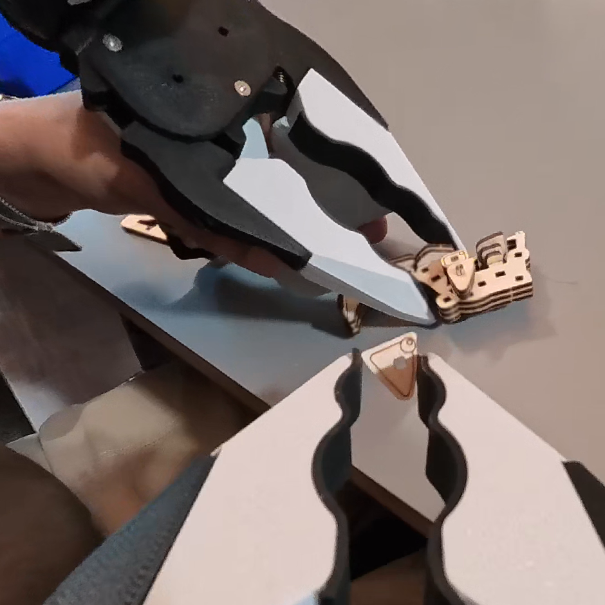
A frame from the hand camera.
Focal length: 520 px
What distance is the point at (317, 23) from the camera at?
[A] 104.1 cm [B] 205.7 cm [C] 52.7 cm [D] 406.6 cm

[C] 52.7 cm

The point at (268, 340): more than 34 cm from the lens or not?
[A] No [B] Yes

[A] No

Give me the range from the camera to the point at (24, 160).
[A] 51.7 cm [B] 109.7 cm [C] 24.4 cm [D] 232.7 cm

[C] 24.4 cm

What's the depth to the point at (130, 539)?
[A] 7.8 cm [B] 3.9 cm

[A] 7.8 cm

For the log: distance between the point at (130, 539) and the point at (268, 340)?
[A] 18.7 cm [B] 30.2 cm

[A] 18.7 cm

Report the point-to-point distance between the point at (324, 349) and the point at (24, 160).
[A] 14.0 cm [B] 29.0 cm [C] 124.4 cm [D] 60.0 cm

[A] 14.0 cm

